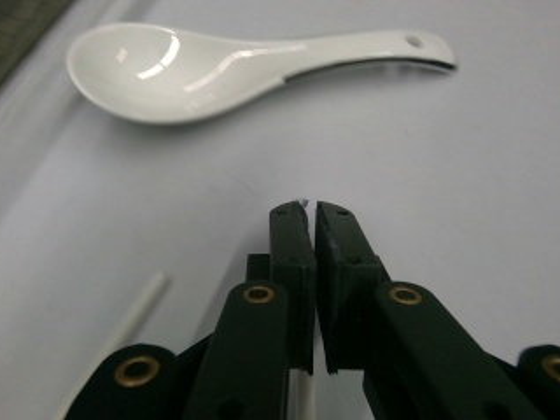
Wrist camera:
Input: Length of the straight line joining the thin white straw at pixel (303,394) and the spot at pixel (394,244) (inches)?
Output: In the real scene, the thin white straw at pixel (303,394) and the spot at pixel (394,244) are separated by 2.1 in, point to point.
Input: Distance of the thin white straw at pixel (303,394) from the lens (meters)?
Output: Along the camera's viewing axis, the thin white straw at pixel (303,394) is 0.092 m out.
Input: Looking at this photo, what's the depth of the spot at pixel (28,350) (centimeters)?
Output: The depth of the spot at pixel (28,350) is 10.5 cm.
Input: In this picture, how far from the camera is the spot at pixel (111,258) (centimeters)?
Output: The spot at pixel (111,258) lies at roughly 11.6 cm from the camera.
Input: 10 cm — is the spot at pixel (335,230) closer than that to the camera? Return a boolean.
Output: true
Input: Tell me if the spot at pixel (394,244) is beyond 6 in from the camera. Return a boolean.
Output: false
